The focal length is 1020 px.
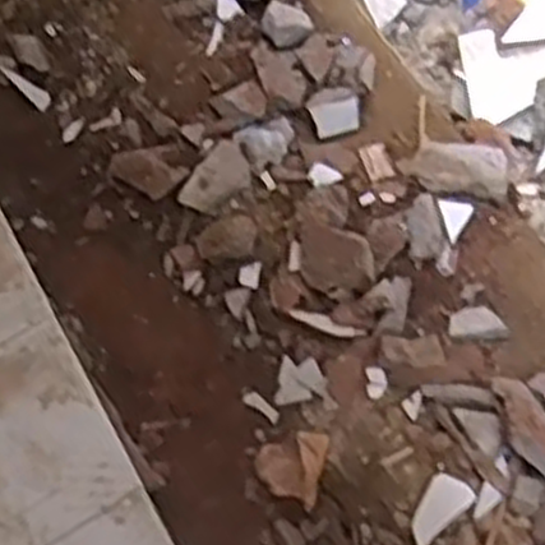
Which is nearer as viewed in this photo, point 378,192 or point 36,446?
point 36,446

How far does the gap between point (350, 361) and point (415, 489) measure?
195mm

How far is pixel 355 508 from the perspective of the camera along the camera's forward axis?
1.390 metres

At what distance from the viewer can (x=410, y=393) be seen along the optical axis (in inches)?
55.69

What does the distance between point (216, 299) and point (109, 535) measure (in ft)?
1.226

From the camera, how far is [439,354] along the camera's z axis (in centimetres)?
144.1

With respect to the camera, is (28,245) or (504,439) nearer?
(504,439)

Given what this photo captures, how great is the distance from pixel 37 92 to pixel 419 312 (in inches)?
29.43

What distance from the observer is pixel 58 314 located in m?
1.544

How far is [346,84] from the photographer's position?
160.1 cm

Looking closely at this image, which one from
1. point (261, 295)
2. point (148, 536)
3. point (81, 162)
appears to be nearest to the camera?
point (148, 536)

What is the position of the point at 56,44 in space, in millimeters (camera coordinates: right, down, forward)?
(-367, -390, 1739)

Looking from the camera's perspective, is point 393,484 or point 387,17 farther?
point 387,17

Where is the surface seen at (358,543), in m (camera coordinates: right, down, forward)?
(0.117, 0.367, 1.395)

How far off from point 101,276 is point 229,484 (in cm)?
38.8

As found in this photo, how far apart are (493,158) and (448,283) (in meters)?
0.204

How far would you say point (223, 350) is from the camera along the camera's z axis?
151.7 centimetres

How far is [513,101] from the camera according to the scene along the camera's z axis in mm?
1561

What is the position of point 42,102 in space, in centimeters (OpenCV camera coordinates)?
(-38.4, -28.5, 171.3)

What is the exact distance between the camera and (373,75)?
160.1 centimetres

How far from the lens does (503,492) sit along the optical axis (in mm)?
1370

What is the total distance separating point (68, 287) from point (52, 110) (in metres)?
0.313

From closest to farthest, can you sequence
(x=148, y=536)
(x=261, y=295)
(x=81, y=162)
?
(x=148, y=536)
(x=261, y=295)
(x=81, y=162)
